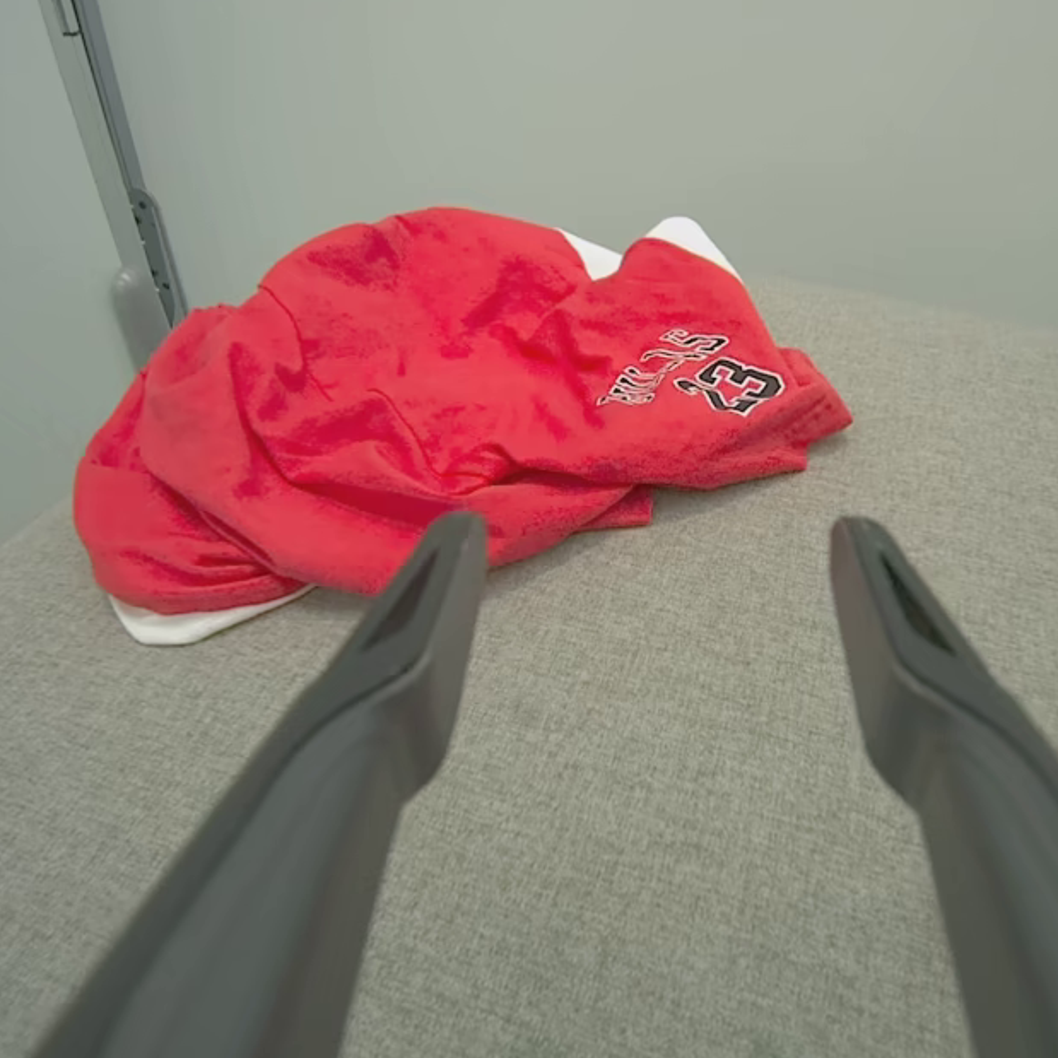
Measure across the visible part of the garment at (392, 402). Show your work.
Real span ~ 24.2 cm
Opposite edges: (76, 480), (757, 313)
Span in pixels = sqrt((757 - 76)**2 + (480 - 313)**2) = 701 px
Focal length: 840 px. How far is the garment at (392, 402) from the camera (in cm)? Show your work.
Depth = focal length * real span / span in pixels = 840 * 24.2 / 701 = 29.0 cm
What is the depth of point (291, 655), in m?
0.23
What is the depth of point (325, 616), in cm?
24.2
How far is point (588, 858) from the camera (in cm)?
19.0
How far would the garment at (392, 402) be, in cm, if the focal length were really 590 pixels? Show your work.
Depth = focal length * real span / span in pixels = 590 * 24.2 / 701 = 20.4 cm
